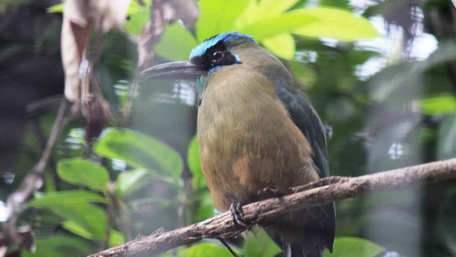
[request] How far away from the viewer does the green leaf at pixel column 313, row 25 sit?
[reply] Somewhere near 65.6 cm.
